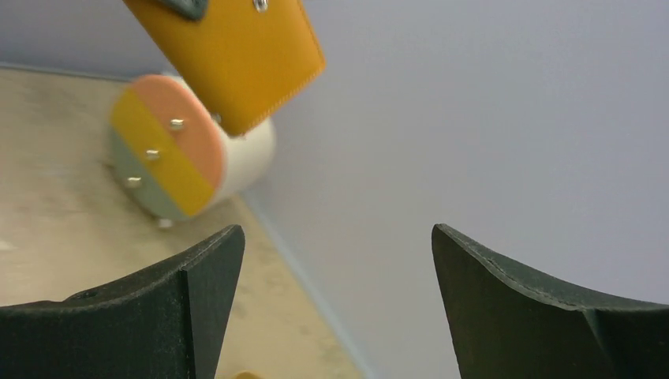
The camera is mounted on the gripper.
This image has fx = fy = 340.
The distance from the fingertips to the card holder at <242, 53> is 10.3 centimeters.
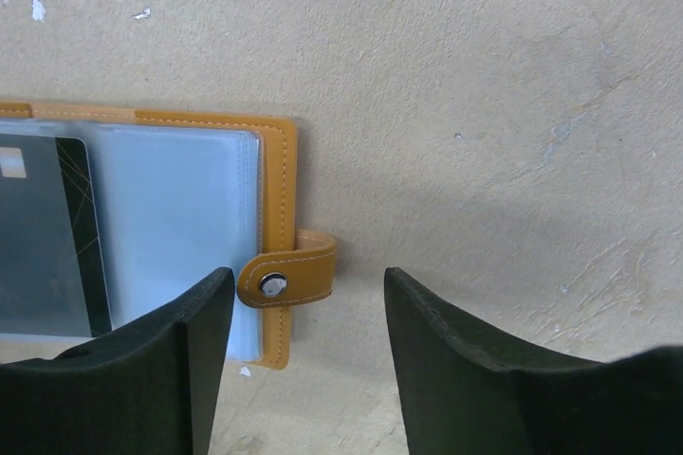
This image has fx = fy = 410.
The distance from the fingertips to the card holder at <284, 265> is 1.5 centimeters.
